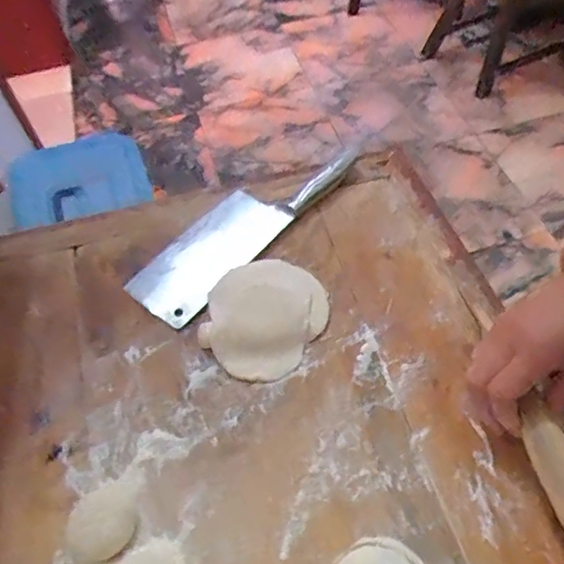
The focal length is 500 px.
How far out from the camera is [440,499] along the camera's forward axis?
405 mm

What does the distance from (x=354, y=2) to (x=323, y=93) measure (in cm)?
46.1

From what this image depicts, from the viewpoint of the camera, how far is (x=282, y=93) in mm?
1614

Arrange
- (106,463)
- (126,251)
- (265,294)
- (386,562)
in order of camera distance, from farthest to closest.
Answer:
(126,251), (265,294), (106,463), (386,562)

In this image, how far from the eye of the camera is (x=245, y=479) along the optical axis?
421mm

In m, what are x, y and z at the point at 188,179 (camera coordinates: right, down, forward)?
(-0.261, -0.285, 1.408)

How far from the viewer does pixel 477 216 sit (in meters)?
1.34

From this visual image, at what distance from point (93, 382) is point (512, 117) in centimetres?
150.1

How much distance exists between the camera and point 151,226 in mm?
579

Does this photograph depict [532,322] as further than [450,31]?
No

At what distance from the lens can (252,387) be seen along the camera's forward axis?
0.46 metres

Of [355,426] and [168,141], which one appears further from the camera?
[168,141]

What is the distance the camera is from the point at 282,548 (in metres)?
0.39

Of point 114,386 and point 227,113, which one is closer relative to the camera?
point 114,386

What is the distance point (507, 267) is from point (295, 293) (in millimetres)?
926

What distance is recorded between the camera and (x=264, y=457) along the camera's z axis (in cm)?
43.0

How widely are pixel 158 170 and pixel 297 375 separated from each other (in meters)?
1.01

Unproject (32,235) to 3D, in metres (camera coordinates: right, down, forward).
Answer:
(-0.286, -0.053, 0.580)

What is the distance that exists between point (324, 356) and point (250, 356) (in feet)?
0.23

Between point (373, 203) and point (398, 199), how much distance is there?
0.03 m

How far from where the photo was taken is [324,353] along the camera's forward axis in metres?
0.48

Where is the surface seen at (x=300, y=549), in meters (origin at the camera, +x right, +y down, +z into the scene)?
(0.014, 0.207, 0.391)

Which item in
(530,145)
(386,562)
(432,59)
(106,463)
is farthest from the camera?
(432,59)
